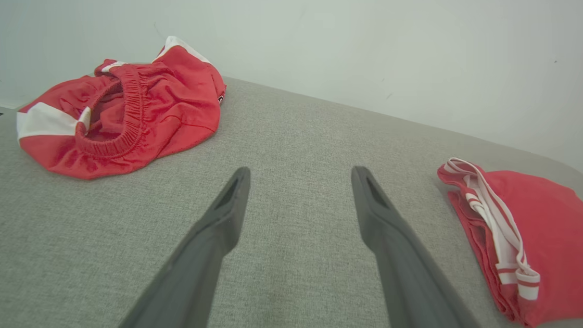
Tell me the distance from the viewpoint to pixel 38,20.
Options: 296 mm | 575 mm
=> 575 mm
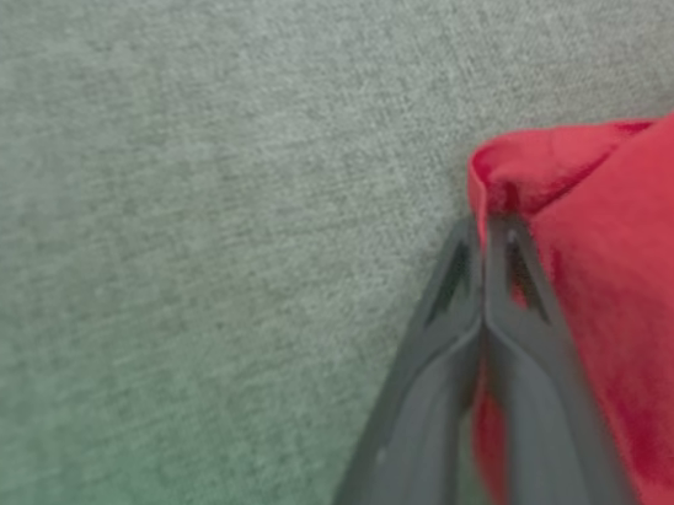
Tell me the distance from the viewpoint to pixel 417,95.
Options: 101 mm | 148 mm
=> 101 mm
